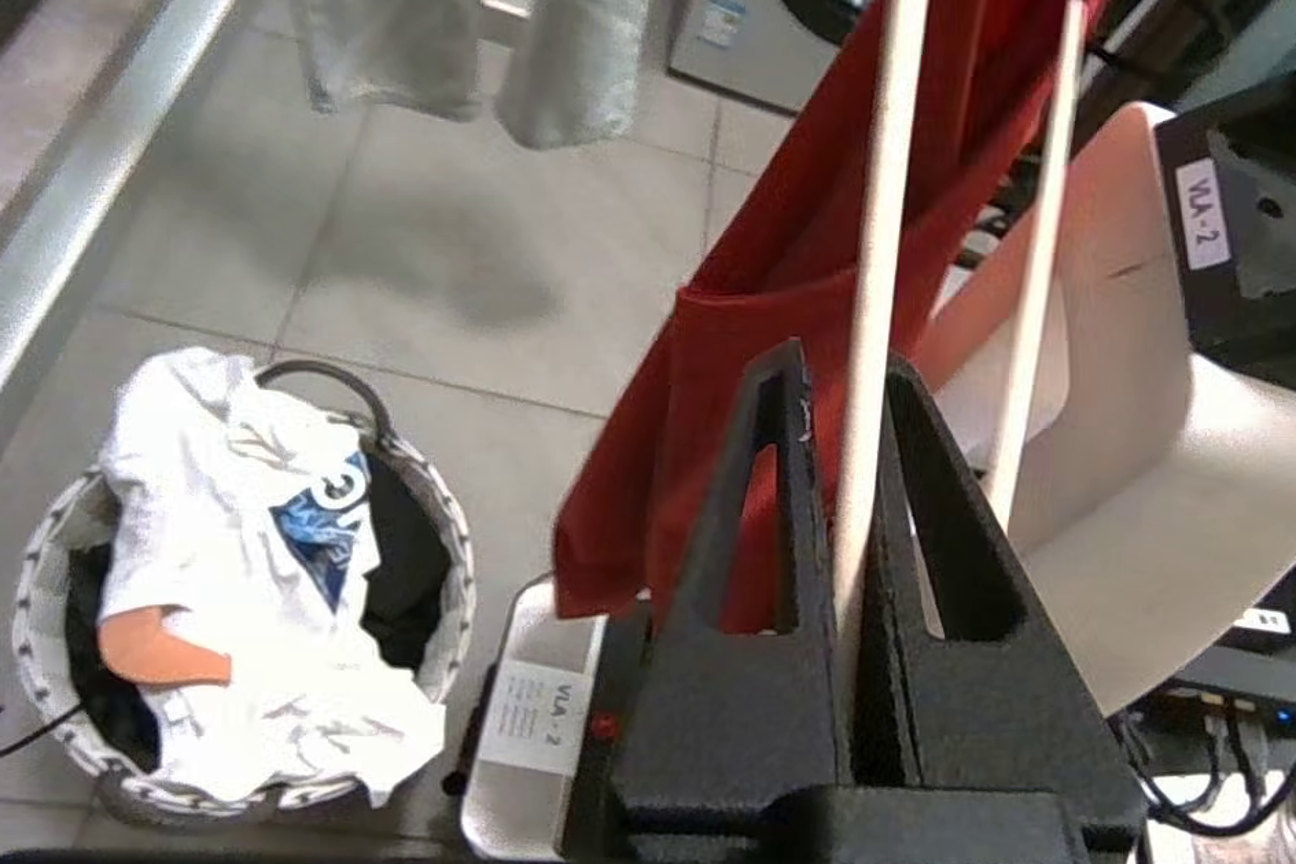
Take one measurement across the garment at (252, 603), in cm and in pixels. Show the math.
True size ≈ 41.2 cm
Opposite edges: (174, 352), (307, 779)
Apparent size = √((307 - 174)² + (779 - 352)²) = 447 px
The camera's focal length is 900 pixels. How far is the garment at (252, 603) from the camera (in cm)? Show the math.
Distance from the camera = focal length · true size / apparent size = 900 · 41.2 / 447 = 83.0 cm
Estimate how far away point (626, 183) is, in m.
1.730
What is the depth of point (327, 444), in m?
0.863
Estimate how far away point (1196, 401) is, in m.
0.237
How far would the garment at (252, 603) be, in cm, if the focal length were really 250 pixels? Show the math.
Distance from the camera = focal length · true size / apparent size = 250 · 41.2 / 447 = 23.0 cm
